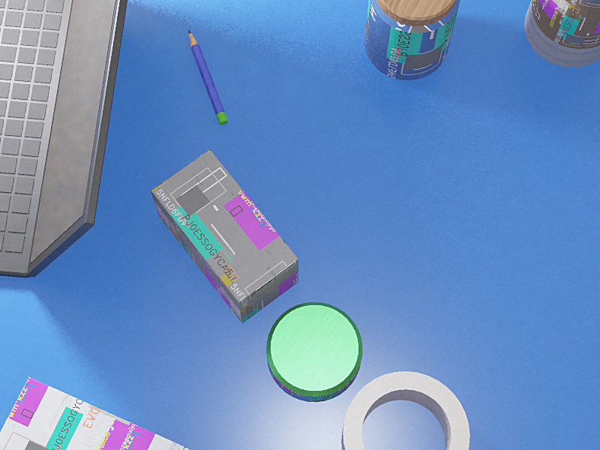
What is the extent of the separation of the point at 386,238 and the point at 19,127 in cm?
36.3

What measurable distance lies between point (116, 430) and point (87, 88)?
0.292 m

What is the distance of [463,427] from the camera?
107.4 cm

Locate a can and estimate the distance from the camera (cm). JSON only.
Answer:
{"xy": [314, 352], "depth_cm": 110.8}

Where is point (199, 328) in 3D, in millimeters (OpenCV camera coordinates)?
(-92, 94, 1150)

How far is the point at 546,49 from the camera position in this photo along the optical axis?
1221 mm

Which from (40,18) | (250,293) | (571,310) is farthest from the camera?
(40,18)

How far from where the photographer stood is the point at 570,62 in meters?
1.225

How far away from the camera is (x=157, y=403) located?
1.128 metres

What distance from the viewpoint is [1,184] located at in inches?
46.48

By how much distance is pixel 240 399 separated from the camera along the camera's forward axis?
3.705ft

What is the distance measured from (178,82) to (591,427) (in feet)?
1.655

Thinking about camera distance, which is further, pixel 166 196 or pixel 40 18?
pixel 40 18

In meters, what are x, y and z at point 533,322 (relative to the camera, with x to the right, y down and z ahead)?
(0.213, 0.088, 1.153)

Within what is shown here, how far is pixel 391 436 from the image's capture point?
1119mm

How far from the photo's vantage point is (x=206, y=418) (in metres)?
1.124

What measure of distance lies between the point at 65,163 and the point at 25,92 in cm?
14.4

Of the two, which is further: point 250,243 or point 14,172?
point 14,172
